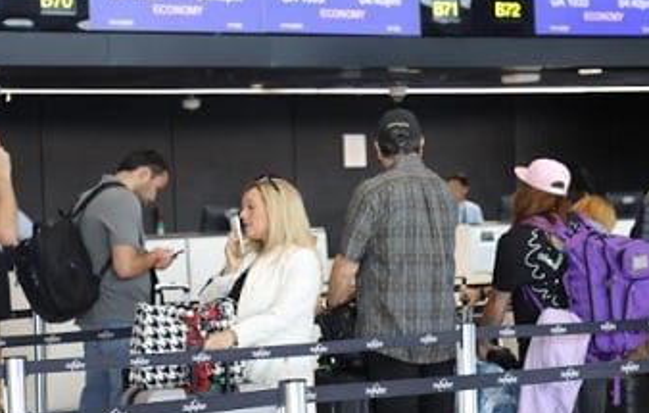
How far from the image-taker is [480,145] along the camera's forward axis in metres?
14.7

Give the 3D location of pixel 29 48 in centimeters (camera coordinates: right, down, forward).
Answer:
(-140, -75, 975)

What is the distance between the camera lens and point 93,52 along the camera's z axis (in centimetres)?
988

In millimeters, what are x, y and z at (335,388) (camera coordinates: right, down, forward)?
(31, 545, 6087)

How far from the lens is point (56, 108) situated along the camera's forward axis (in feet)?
44.2

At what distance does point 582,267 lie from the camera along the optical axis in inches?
297

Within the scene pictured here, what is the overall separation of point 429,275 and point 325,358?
118 centimetres

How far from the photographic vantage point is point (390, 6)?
34.5 feet

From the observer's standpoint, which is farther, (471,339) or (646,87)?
(646,87)

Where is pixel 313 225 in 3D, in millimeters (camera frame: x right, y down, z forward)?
(-73, 133, 14093)

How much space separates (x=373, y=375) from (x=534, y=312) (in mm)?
778

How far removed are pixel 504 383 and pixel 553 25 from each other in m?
5.13

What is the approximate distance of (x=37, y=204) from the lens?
13.4 meters

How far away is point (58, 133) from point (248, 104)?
4.41 ft

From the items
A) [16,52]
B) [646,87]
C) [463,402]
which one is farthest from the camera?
[646,87]

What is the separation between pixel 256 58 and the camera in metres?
10.2

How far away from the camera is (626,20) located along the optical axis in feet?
36.4

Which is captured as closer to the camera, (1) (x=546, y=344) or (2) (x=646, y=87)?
(1) (x=546, y=344)

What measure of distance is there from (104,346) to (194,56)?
6.60ft

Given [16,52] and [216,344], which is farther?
[16,52]

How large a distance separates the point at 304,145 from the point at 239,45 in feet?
13.2

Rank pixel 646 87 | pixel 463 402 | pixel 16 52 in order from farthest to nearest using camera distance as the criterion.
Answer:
1. pixel 646 87
2. pixel 16 52
3. pixel 463 402

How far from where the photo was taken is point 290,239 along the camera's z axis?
7040 mm
